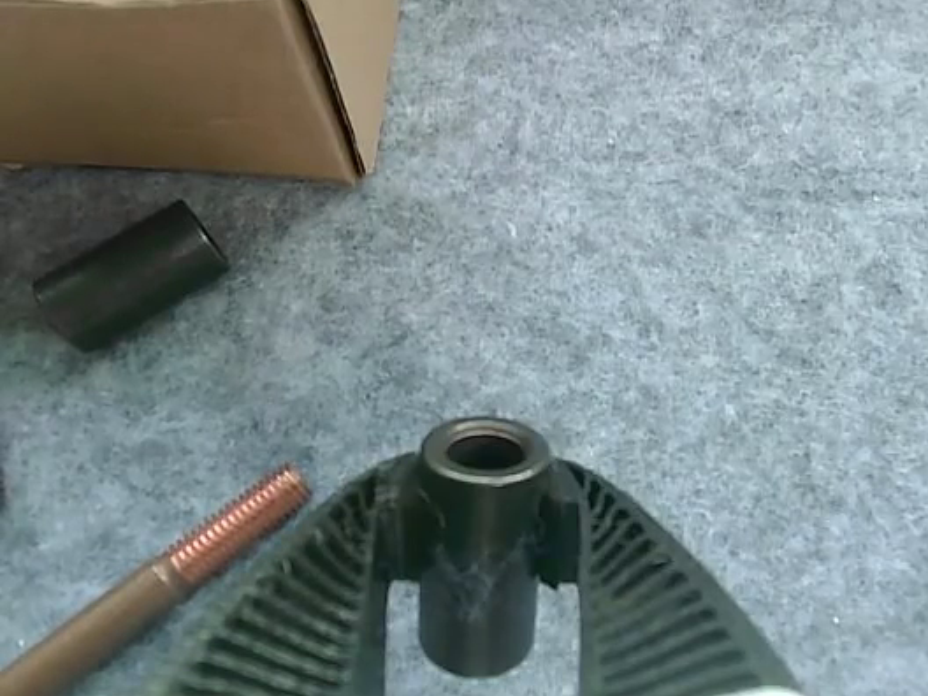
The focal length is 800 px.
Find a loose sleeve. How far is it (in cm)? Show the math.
Location: (129, 275)
Opposite edges: (105, 240), (151, 316)
Size in the image = √((151 − 105)² + (316 − 240)²) = 89 px
Actual size ≈ 1.8 cm
Distance = focal length × actual size ÷ size in the image = 800 × 1.8 ÷ 89 = 16.2 cm
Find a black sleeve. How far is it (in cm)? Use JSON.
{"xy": [480, 528], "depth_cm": 10.6}
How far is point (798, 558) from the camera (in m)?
0.16
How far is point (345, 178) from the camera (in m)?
0.18
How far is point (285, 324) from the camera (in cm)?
17.3
